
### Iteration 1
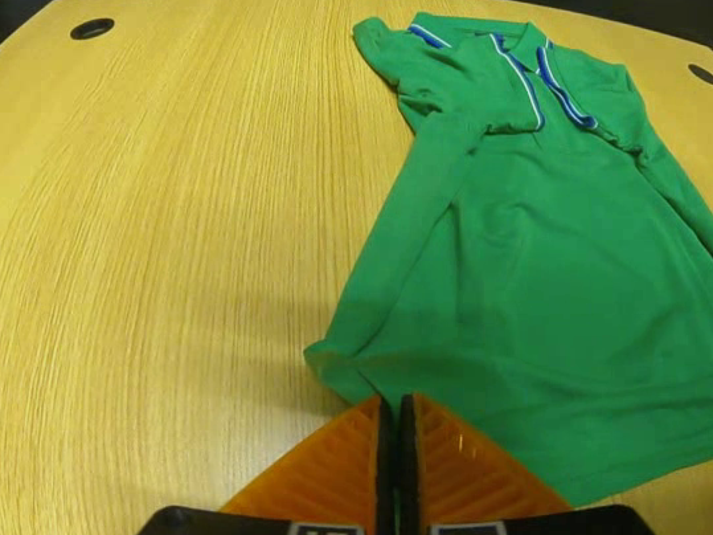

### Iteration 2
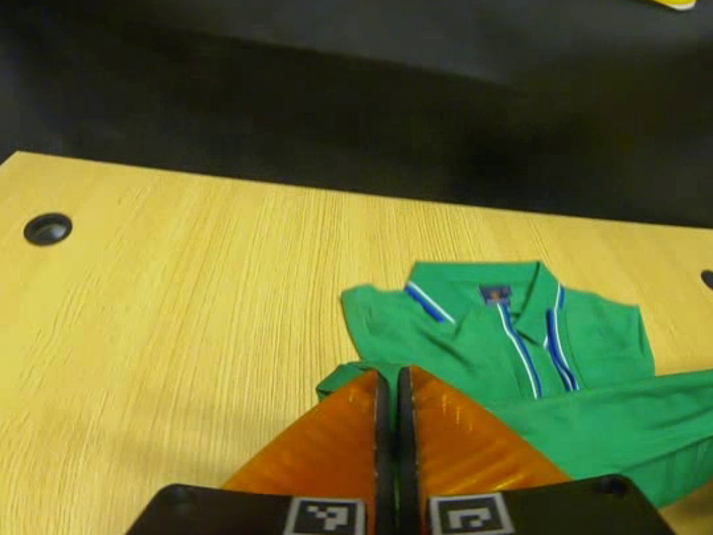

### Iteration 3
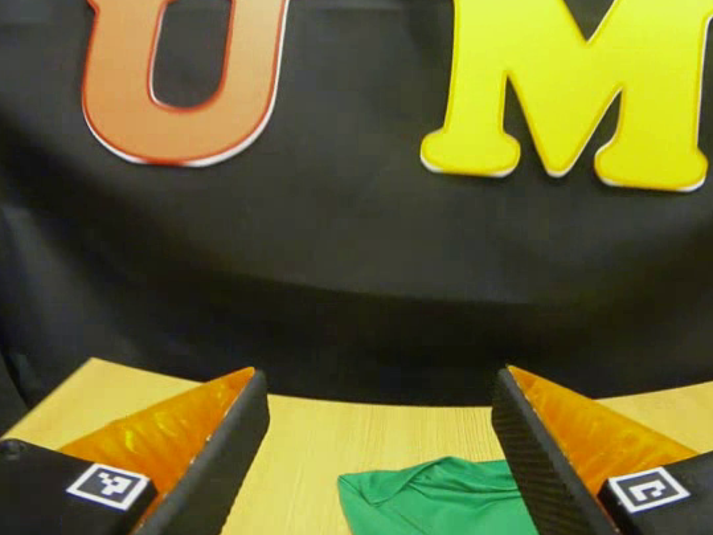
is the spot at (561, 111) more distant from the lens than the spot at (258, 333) nope
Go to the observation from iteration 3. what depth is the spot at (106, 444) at 9.0cm
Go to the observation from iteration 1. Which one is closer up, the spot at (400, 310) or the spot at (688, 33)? the spot at (400, 310)
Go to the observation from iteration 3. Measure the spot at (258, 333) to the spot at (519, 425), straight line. 38.9cm
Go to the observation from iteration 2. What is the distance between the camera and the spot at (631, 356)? 31.5cm
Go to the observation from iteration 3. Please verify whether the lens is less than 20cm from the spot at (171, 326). nope
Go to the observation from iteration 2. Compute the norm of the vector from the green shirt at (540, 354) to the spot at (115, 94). 51.3cm
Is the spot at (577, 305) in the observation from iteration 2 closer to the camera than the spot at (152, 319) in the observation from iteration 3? yep
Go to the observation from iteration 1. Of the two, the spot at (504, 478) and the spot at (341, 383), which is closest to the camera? the spot at (504, 478)
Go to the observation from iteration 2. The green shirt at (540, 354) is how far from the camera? 31.6cm
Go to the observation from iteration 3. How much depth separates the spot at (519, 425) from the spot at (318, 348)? 35.2cm
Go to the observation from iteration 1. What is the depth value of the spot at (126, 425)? 14.6cm
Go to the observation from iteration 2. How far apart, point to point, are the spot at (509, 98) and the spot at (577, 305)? 24.9cm
